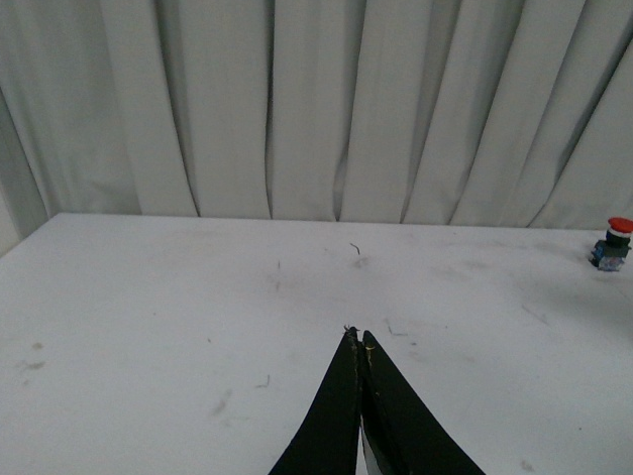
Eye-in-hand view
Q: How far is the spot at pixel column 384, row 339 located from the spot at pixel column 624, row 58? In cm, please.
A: 49.3 cm
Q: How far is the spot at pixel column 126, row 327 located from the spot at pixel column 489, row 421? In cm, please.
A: 39.9 cm
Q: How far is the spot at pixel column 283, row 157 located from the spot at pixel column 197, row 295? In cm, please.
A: 24.5 cm
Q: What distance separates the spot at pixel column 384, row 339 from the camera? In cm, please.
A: 46.1 cm
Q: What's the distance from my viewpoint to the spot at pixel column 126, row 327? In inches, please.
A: 18.2 in
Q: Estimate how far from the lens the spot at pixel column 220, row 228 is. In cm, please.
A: 66.8 cm
